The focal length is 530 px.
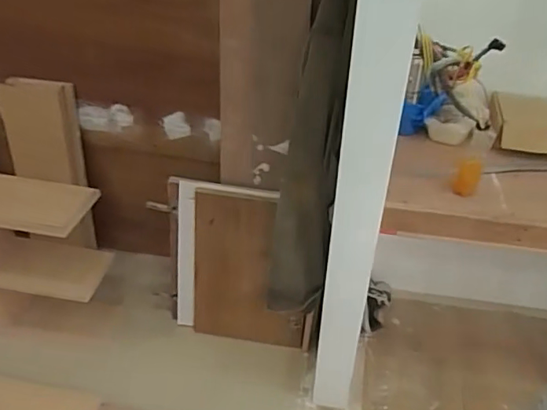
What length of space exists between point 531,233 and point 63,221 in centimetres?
114.2

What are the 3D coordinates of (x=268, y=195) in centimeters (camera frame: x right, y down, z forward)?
(-1.3, -2.8, 155.4)

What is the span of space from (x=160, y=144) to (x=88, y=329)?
63.8 centimetres

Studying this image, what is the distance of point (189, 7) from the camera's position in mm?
1353

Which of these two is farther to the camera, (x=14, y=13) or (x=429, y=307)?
(x=429, y=307)

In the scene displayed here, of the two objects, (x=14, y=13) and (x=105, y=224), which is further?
(x=105, y=224)

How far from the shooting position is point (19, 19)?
58.36 inches

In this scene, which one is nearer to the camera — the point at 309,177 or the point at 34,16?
the point at 309,177

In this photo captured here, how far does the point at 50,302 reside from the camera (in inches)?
70.65

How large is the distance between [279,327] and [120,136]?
786 mm

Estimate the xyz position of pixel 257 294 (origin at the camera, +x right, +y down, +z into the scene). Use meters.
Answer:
(-0.047, 0.276, 1.638)

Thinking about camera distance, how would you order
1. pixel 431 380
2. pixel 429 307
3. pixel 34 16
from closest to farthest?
1. pixel 34 16
2. pixel 431 380
3. pixel 429 307

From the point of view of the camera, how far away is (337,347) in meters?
1.402

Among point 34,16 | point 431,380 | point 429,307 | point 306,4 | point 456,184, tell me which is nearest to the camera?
point 456,184

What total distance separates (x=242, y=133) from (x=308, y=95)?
445 millimetres

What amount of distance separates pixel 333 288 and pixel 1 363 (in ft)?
3.434

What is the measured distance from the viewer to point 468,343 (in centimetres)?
175.3

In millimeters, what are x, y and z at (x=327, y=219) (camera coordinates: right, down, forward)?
(130, 35, 1261)

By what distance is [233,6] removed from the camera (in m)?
1.332

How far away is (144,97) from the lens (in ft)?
5.259

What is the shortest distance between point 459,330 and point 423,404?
32.4 cm

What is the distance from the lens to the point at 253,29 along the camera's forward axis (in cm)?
135.6

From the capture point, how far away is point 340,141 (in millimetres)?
1112
